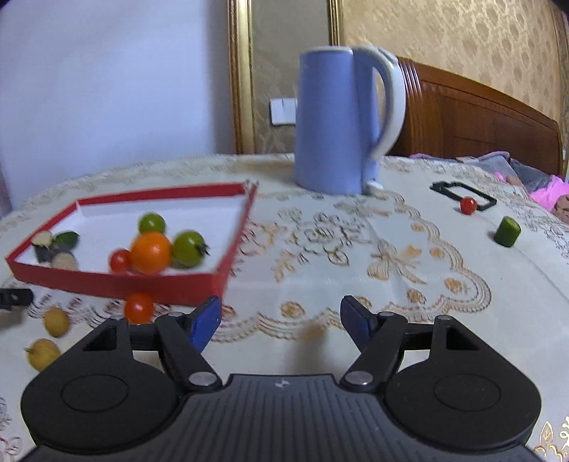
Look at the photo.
Q: Which object lies further away from the lens, the surface at (362, 302) or the surface at (188, 131)?
A: My answer is the surface at (188, 131).
Q: which of the surface at (458, 148) and the surface at (429, 440) does the camera see from farther away
A: I'd go with the surface at (458, 148).
Q: does the surface at (413, 96) sit further than 130 cm away from the lens
A: no
Q: Estimate the distance between the camera and the surface at (177, 123). In cm, please.
A: About 87.7 cm from the camera.
Q: How far does the camera sit from the surface at (133, 189) in cm?
A: Its depth is about 47.2 cm.
